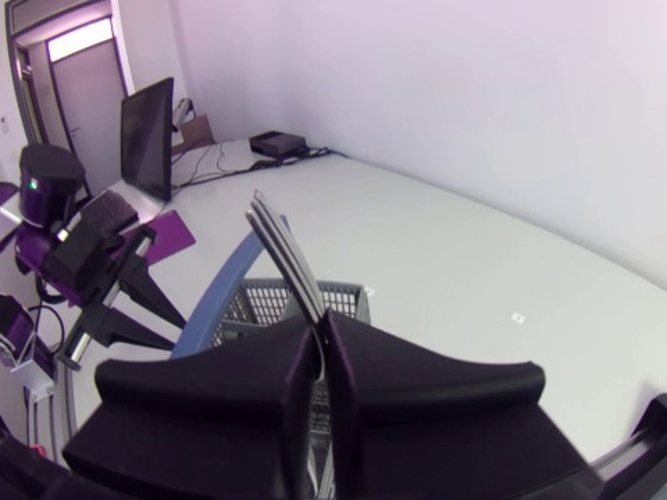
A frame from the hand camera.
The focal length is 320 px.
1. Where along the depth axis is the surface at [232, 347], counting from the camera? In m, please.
0.067
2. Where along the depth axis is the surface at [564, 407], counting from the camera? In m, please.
0.265
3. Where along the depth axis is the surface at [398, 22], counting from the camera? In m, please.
0.599
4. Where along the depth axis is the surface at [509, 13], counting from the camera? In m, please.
0.396
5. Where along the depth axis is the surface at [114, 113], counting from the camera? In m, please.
3.068
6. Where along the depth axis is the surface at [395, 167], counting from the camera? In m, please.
0.853
